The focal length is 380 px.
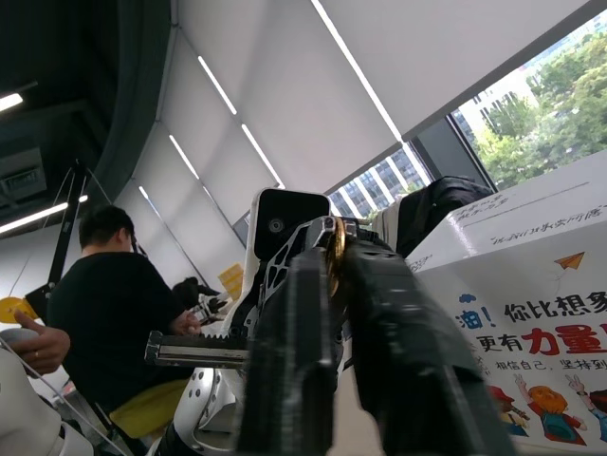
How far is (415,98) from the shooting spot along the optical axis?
4.536ft

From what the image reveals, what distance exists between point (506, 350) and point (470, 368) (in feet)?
0.72

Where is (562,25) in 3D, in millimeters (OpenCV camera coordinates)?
(730, -563, 1014)

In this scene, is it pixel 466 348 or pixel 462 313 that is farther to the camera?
pixel 462 313

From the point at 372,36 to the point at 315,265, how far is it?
152.1cm

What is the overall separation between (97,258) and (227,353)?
1.13 metres

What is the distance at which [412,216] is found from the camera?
36.71 inches

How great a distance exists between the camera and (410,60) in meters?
1.32

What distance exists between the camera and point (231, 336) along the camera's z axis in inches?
6.82

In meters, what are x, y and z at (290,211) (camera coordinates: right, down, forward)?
(-0.004, -0.010, 0.218)

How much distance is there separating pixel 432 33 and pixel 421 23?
0.167 feet

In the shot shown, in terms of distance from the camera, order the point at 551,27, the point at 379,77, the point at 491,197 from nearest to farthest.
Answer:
the point at 491,197 → the point at 551,27 → the point at 379,77

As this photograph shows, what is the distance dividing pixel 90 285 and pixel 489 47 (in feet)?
4.59

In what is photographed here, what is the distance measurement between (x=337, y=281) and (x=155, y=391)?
1.19 meters

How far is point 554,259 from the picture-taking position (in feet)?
0.65

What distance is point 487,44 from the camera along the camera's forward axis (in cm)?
112.4

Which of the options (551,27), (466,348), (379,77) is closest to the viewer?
(466,348)

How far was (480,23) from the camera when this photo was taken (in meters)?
1.11

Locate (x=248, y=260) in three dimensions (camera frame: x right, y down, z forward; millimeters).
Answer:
(-29, 18, 216)

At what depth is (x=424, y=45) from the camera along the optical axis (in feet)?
4.14

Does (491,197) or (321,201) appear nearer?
(321,201)

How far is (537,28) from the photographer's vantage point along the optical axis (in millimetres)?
1022

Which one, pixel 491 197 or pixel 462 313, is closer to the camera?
pixel 462 313
